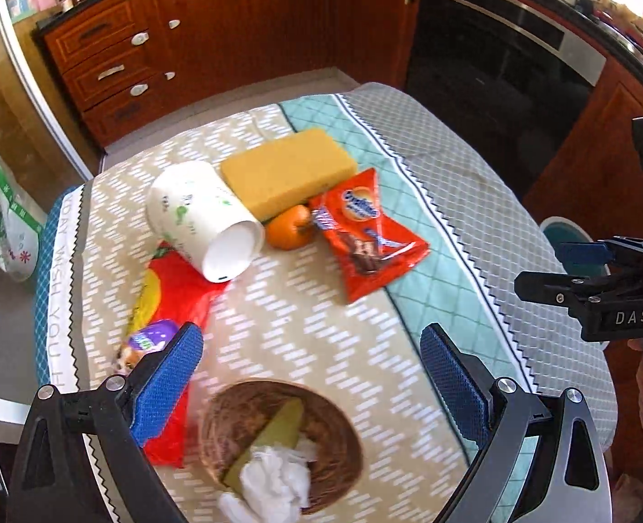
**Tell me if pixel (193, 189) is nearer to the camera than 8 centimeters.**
No.

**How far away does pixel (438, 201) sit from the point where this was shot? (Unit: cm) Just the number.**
26.7

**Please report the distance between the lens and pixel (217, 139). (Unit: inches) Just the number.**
11.7

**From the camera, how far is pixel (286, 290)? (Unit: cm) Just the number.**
22.1

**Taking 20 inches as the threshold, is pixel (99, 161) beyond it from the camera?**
Yes.

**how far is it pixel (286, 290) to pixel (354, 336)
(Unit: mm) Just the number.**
64

